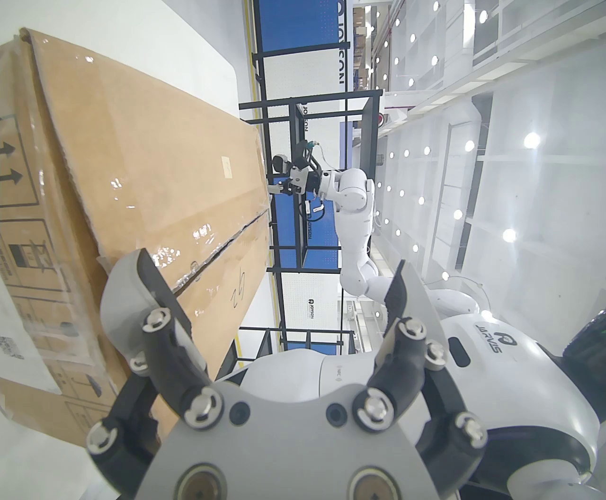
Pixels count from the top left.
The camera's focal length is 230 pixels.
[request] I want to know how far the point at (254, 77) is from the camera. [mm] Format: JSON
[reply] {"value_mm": 2703}
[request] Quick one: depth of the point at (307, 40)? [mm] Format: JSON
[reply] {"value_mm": 2438}
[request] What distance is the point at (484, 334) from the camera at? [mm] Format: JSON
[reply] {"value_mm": 380}
